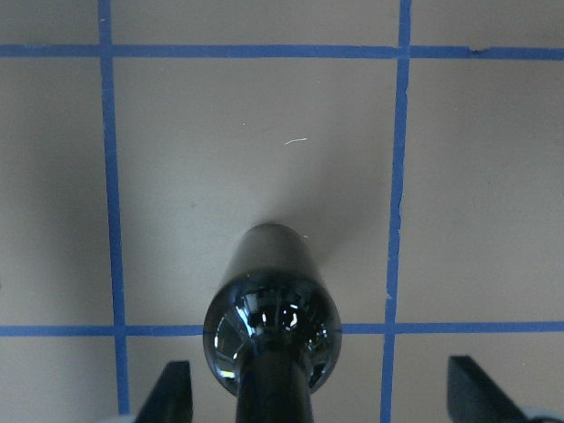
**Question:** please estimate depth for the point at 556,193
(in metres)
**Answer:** 0.361 m, roughly.

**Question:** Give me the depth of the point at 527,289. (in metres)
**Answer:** About 0.375 m from the camera.

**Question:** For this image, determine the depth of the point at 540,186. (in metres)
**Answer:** About 0.360 m.

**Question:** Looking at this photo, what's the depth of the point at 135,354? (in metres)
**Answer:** It's about 0.379 m away.

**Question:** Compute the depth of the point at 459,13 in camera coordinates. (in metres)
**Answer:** Estimated at 0.337 m.

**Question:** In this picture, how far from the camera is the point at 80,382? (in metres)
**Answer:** I'd estimate 0.382 m.

